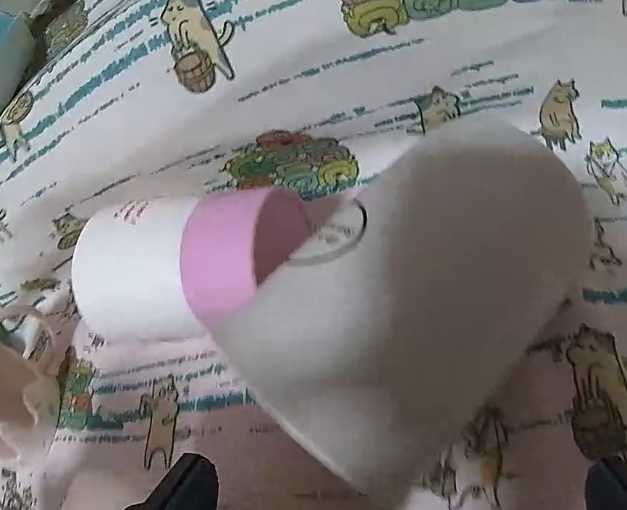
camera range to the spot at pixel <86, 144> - 0.22 m
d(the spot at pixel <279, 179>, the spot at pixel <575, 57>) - 0.17 m
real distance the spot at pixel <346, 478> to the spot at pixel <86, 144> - 0.22 m
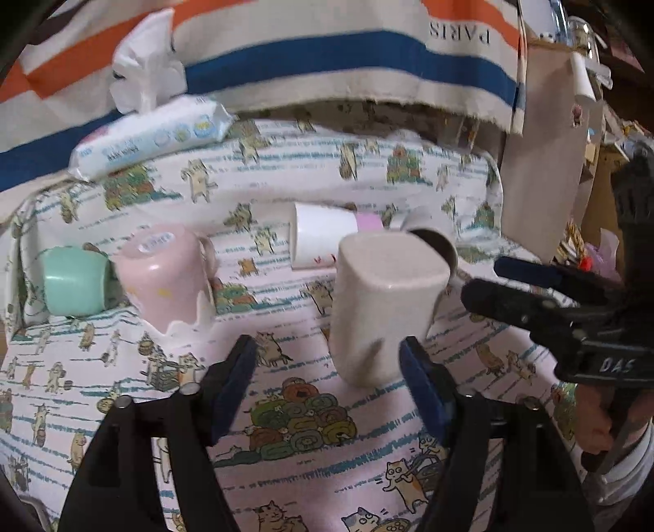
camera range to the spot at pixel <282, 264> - 0.32 m
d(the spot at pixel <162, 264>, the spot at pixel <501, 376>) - 0.32 m
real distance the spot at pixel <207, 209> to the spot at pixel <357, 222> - 0.18 m
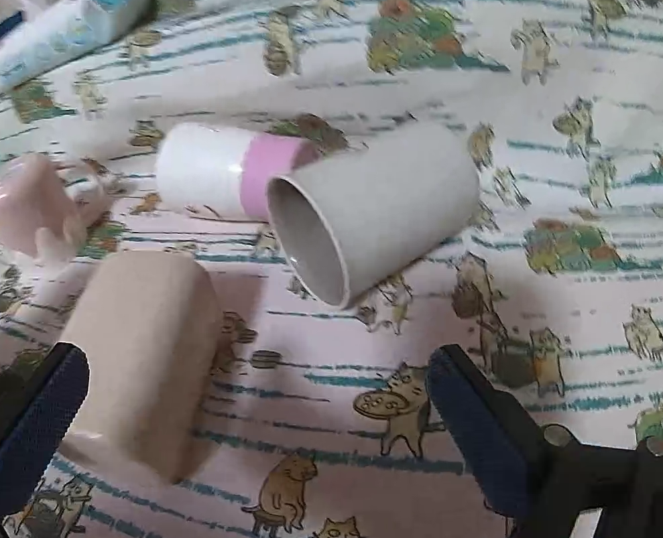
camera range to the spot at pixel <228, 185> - 0.28 m
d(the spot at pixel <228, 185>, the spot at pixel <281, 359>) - 0.13 m
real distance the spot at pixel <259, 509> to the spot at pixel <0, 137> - 0.51 m
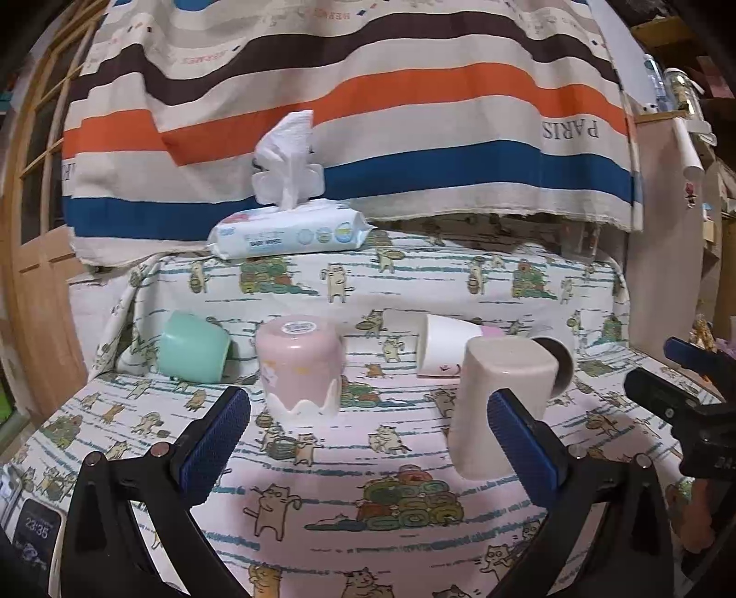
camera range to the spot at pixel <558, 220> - 0.55 m
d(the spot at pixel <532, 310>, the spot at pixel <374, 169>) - 0.35 m
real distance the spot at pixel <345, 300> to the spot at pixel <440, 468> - 0.24 m
